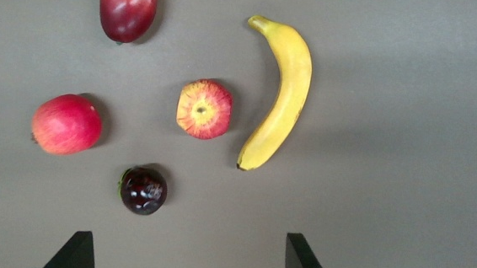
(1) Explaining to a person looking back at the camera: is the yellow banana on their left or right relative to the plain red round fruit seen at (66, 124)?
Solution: left
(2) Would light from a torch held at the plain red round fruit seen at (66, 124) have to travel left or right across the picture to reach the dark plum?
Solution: right
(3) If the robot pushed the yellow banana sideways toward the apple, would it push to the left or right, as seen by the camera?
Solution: left
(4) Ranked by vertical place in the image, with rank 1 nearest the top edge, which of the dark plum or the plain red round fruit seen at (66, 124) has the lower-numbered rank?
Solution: the plain red round fruit
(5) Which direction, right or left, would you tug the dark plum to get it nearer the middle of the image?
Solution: right
